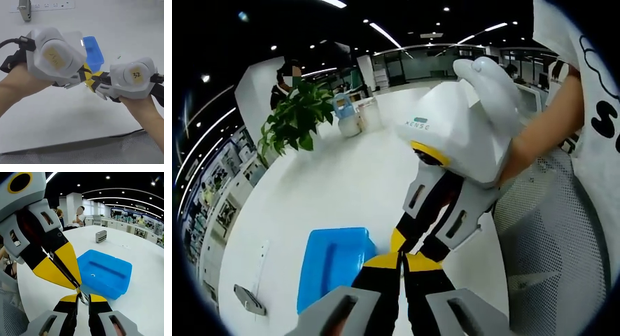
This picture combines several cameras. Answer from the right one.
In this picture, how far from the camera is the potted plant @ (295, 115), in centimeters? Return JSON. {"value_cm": 35.5}
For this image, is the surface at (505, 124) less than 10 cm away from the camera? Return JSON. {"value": true}
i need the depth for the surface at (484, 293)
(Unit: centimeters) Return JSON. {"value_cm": 14.5}
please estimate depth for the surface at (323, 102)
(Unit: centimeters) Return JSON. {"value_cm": 43.6}
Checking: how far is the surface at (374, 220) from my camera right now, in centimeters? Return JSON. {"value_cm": 28.4}
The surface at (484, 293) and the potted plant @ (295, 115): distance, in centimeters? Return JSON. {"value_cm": 64.6}
